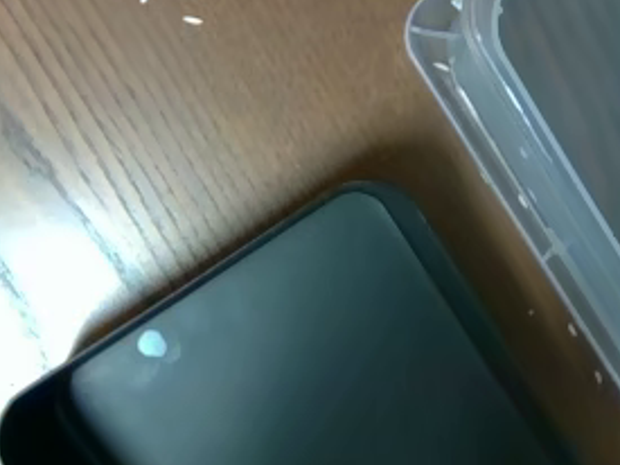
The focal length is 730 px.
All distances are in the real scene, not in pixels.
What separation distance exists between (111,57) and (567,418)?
0.833 feet

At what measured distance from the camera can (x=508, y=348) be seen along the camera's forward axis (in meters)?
0.324

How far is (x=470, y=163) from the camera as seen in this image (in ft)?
1.016

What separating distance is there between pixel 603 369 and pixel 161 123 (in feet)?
0.728

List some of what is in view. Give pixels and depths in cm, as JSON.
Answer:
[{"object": "black tray", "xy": [325, 414], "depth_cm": 32.9}]

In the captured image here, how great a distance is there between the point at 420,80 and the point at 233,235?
103mm

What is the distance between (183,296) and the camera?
1.042 ft

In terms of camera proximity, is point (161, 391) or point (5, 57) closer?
point (5, 57)

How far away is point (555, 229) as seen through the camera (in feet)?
1.033

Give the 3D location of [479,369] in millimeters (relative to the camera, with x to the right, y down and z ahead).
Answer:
(75, 61, 326)

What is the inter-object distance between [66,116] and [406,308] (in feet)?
0.542

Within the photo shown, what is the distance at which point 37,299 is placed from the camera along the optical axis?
31.8 centimetres

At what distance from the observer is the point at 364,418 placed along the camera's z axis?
1.082 ft

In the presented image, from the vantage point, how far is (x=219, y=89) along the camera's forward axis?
0.303 metres

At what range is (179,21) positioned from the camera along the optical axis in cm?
29.8

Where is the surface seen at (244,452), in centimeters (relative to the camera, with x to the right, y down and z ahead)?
(-2.9, 9.8, 33.2)

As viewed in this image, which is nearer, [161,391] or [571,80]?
[571,80]
